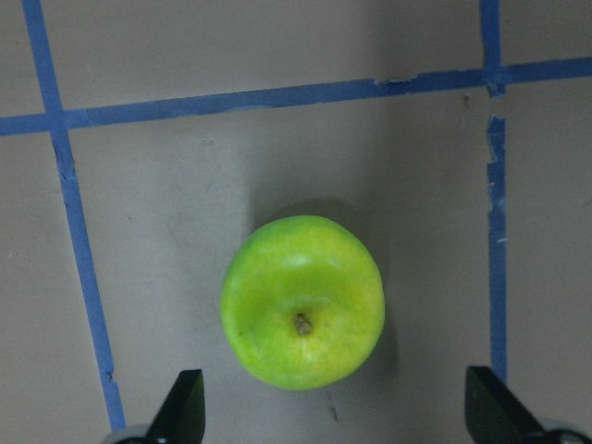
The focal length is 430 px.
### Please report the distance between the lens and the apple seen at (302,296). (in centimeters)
18.8

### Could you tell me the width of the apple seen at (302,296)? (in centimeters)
7.5

